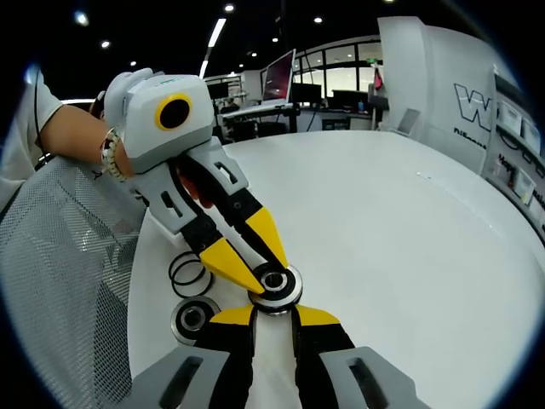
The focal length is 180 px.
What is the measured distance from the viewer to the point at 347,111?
1.865m

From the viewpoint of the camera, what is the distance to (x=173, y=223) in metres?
0.111

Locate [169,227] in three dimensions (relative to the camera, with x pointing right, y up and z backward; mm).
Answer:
(-73, -7, -110)

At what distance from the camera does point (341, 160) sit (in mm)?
378

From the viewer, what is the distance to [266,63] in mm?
3932

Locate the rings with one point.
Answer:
(189,274)

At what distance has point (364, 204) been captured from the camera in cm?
23.3

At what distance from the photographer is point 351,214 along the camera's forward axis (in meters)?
0.219

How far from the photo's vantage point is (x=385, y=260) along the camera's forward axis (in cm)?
15.5

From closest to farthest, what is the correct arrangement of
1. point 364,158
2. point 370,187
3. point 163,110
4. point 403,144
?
point 163,110
point 370,187
point 364,158
point 403,144

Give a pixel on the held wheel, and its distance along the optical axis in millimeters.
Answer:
[277, 289], 122 millimeters

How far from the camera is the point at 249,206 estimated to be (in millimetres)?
137

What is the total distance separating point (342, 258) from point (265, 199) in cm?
13.8

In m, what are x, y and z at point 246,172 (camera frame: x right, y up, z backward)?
(-0.055, 0.087, -0.342)

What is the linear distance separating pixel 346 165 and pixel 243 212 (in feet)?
0.986

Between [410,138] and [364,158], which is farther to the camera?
[410,138]

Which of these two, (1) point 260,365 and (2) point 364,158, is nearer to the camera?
(1) point 260,365

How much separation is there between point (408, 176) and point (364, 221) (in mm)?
236

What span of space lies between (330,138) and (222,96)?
3463 millimetres
